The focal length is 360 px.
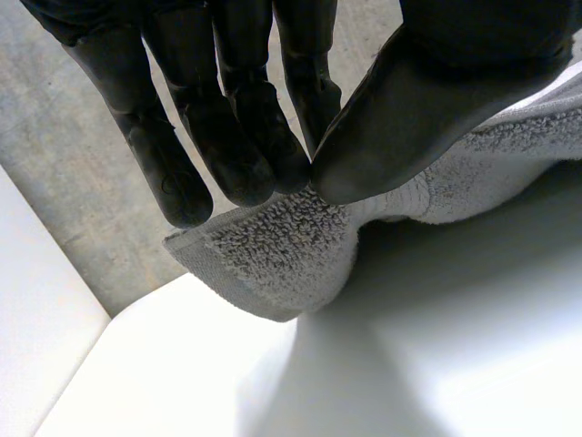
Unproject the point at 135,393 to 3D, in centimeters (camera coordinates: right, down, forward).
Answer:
(-14.0, 15.5, 31.9)

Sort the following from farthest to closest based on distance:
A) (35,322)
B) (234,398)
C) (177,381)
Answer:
1. (35,322)
2. (177,381)
3. (234,398)

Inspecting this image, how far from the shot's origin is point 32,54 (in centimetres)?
49.9

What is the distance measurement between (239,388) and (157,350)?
0.531 feet

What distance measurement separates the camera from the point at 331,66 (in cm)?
58.0

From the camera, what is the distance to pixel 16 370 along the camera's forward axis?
360 mm

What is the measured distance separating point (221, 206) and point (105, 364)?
0.921 feet

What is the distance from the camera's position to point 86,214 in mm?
555

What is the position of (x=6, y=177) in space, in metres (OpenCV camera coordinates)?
(-0.408, -0.062, 0.506)

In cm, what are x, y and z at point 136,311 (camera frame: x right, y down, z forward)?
(-23.4, 13.6, 53.6)

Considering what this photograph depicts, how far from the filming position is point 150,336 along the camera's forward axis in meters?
0.426

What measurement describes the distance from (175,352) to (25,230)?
1.010 ft

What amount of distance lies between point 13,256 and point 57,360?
0.471 ft

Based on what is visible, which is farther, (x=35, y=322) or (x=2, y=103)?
(x=2, y=103)

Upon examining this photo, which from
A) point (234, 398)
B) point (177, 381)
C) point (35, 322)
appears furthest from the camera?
point (35, 322)

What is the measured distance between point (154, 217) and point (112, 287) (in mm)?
136

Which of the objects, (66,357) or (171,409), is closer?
(171,409)

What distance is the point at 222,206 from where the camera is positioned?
590mm

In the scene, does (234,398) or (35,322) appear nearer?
(234,398)

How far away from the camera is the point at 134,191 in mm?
561

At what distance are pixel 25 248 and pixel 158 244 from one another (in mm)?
178

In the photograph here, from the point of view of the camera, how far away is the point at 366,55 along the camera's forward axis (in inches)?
23.11

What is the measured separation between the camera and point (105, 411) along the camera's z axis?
316mm
